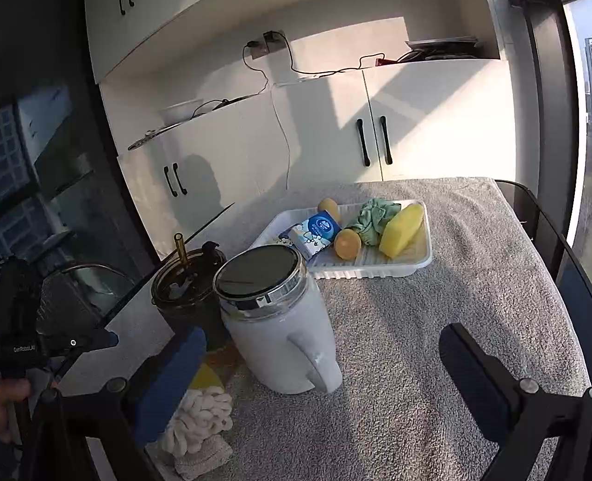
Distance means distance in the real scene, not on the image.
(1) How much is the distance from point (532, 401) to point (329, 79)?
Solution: Looks like 30.1 in.
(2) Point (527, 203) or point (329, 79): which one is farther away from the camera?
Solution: That's point (329, 79).
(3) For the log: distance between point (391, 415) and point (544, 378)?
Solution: They're about 5.7 in apart.
